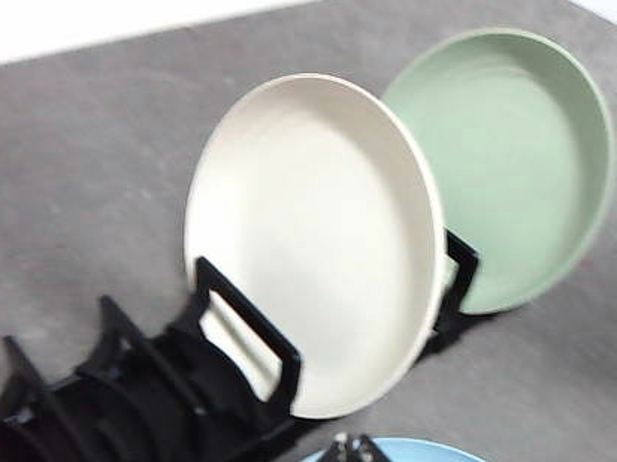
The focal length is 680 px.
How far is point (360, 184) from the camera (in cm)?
40.8
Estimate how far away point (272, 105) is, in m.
0.42
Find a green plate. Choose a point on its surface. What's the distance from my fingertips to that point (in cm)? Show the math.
Where the fingertips would meet: at (352, 458), depth: about 13.3 cm
Green plate: at (507, 114), depth: about 50.8 cm
Ahead = object depth - fingertip depth = 50.8 - 13.3 = 37.5 cm
Right of the fingertips: about 11.5 cm
Down from the fingertips: about -18.1 cm
Total distance = sqrt(ahead^2 + right^2 + down^2) = sqrt(37.5^2 + 11.5^2 + (-18.1)^2) = 43.2 cm
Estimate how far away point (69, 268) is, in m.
0.53
